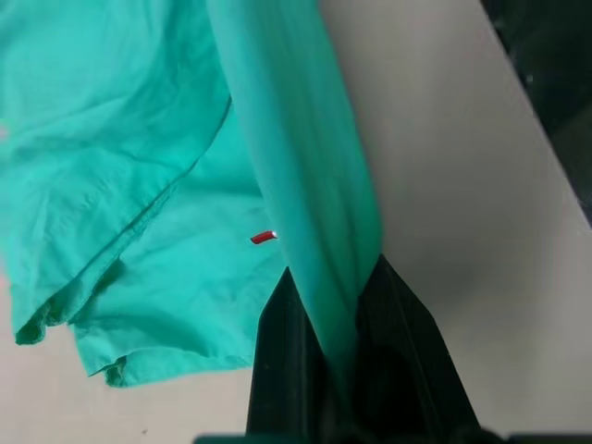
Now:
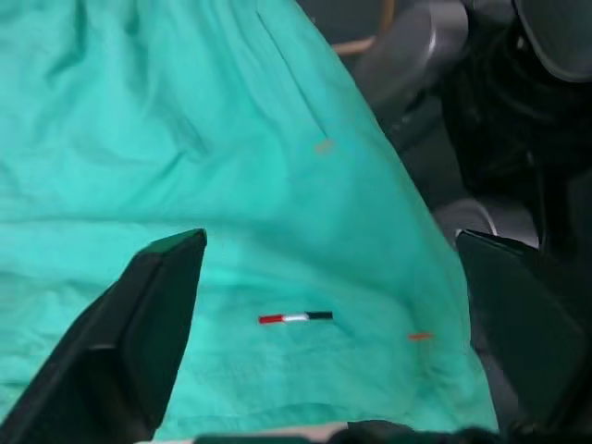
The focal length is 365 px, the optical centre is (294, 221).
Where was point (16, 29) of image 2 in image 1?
out of view
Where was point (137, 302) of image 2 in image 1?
on the gripper
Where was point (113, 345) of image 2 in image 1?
on the gripper
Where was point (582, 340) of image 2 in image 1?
on the gripper
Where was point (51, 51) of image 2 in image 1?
out of view
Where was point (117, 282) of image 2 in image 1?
on the gripper
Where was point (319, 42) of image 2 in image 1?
out of view
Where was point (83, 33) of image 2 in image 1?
out of view
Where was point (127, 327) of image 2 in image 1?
on the gripper
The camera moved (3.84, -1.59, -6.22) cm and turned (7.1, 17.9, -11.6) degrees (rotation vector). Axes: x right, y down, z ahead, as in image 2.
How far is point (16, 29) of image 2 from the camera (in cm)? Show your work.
Same point in image 1: out of view, so can't triangulate
Depth by eye ≈ 25.1 cm
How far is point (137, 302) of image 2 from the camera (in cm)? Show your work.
Same point in image 1: it moves with the camera, so can't triangulate
Depth by eye ≈ 6.6 cm
